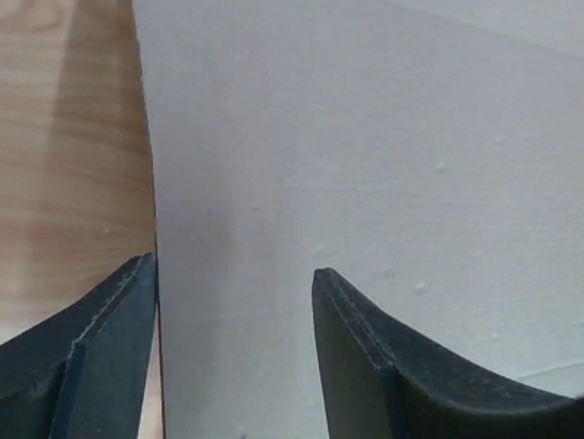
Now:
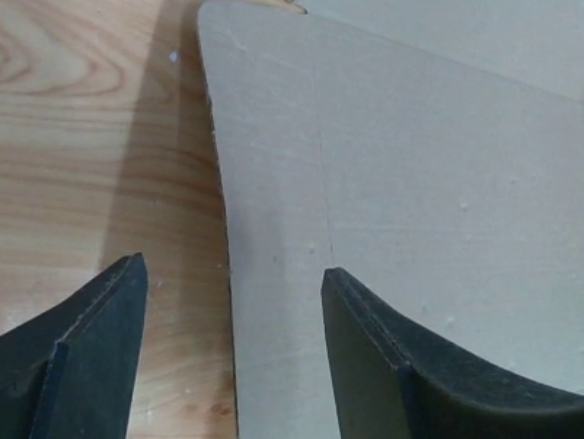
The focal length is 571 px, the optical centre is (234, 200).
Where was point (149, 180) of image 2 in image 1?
[92, 121]
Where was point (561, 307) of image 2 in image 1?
[556, 274]
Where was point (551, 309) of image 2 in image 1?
[544, 277]
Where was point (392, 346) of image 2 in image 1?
on the gripper
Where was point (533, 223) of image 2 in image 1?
[526, 186]
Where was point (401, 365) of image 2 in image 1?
on the gripper
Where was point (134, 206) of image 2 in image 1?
[76, 148]
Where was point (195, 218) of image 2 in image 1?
[145, 164]
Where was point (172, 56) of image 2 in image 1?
out of view
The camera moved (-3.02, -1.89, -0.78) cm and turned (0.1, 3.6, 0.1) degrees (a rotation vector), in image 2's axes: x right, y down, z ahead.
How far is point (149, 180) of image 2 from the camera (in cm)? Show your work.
In image 1: (92, 121)
Lens distortion: small
Corrected for the turn = (92, 121) rotated by (-0.1, -3.6, -0.1) degrees = (53, 121)
Shift in x = 53 - 149 = -96 px
Pixels from centre = 53 - 234 = -181 px
Depth = (focal length × move right - pixels from centre × move ahead) / shift = (571 × (-3.02) - (-181) × (-0.78)) / (-96) = (-1724.42 - 141.18) / (-96) = -1865.6 / (-96) = 19.4 cm
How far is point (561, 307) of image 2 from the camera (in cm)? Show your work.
In image 1: (556, 274)
Lens distortion: small
Corrected for the turn = (556, 274) rotated by (-0.1, -3.6, -0.1) degrees = (510, 272)
Shift in x = 510 - 561 = -51 px
Pixels from centre = 510 - 234 = 276 px
Depth = (focal length × move right - pixels from centre × move ahead) / shift = (571 × (-3.02) - 276 × (-0.78)) / (-51) = (-1724.42 - (-215.28)) / (-51) = -1509.14 / (-51) = 29.6 cm
